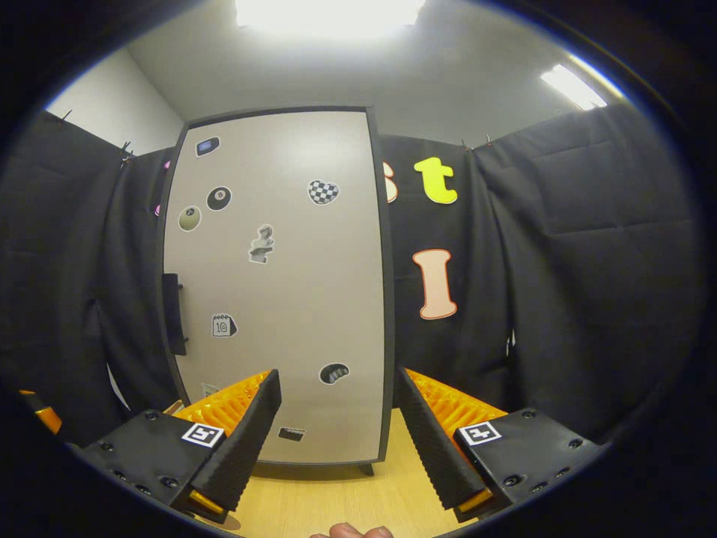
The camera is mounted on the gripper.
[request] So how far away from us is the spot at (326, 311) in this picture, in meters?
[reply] 0.350 m
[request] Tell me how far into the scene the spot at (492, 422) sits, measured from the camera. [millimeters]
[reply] 66 mm
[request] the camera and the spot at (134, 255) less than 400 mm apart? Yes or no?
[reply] no
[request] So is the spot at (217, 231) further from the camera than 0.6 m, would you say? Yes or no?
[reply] no
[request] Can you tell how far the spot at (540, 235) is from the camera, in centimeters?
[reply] 69.4 cm
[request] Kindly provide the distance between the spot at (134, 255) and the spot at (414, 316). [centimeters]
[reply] 131.8 cm
